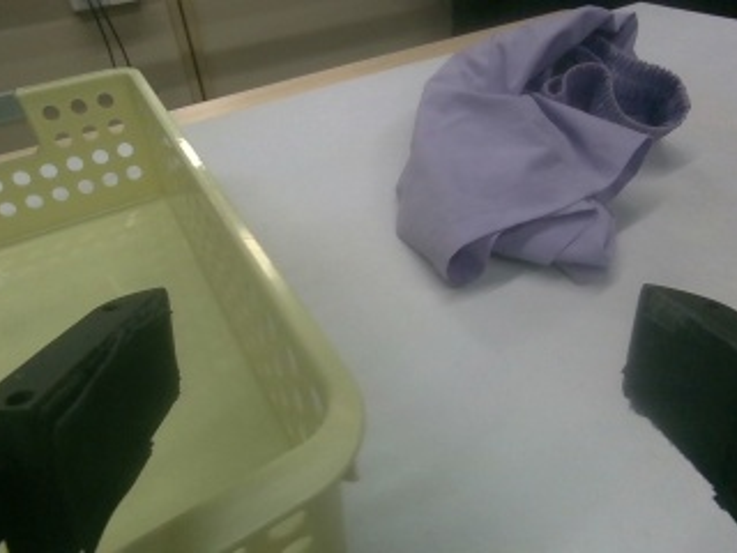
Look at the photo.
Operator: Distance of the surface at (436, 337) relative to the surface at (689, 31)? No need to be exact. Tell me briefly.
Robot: ~528 mm
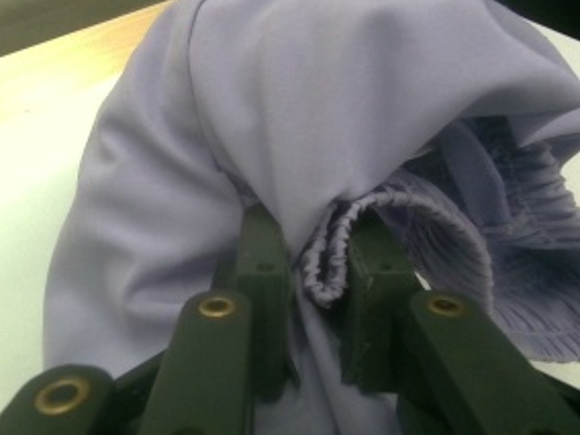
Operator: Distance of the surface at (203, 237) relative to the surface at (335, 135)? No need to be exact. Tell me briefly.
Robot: ~36 mm
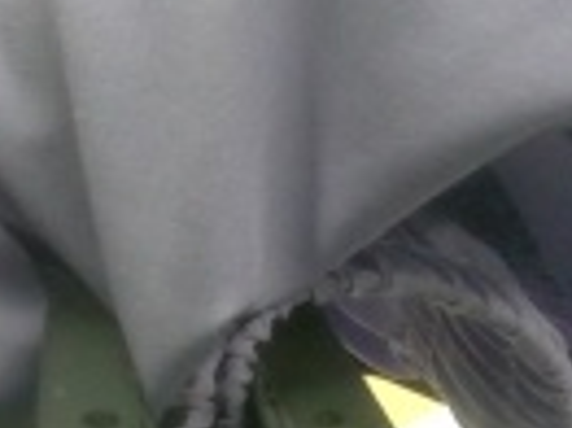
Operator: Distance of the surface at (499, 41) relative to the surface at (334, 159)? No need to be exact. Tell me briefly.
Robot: ~16 mm
